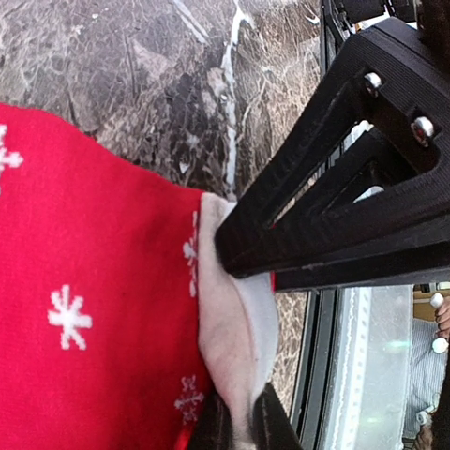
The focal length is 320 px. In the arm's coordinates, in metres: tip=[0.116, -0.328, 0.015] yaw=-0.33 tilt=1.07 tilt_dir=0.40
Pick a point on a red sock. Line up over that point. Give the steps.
Red sock: at (56, 281)
Going straight down, the gripper lands at: (233, 392)
Error right in the picture ≈ -0.057 m
Error up in the picture ≈ 0.033 m
Picture right, in the arm's axes = (cos(yaw), sin(yaw)) = (cos(-0.33), sin(-0.33)) = (0.946, -0.324)
Picture up, in the arm's axes = (-sin(yaw), cos(yaw)) = (0.324, 0.946)
Move = error right * picture right + error up * picture up = -0.057 * (0.946, -0.324) + 0.033 * (0.324, 0.946) = (-0.043, 0.050) m
New position = tip + move = (0.116, -0.328) + (-0.043, 0.050) = (0.073, -0.278) m
Length of the move = sqrt((-0.043)^2 + 0.050^2) = 0.066 m
Lined up before the move (within 0.02 m)? 0.066 >= 0.02, so no
